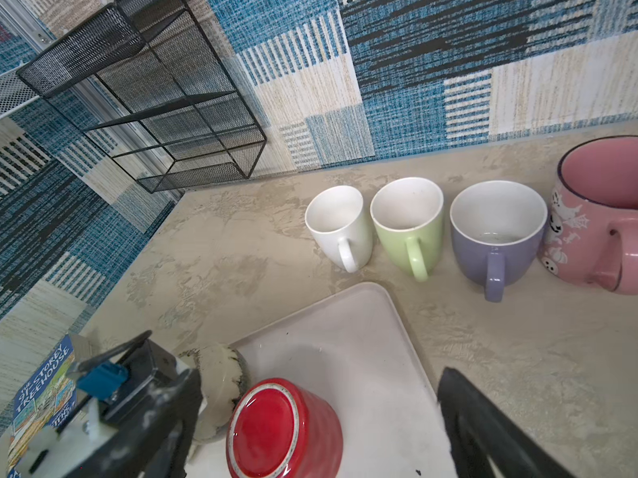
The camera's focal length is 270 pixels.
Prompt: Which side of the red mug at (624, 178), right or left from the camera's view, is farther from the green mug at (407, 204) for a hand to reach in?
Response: right

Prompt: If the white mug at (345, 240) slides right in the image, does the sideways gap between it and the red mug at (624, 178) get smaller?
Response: yes

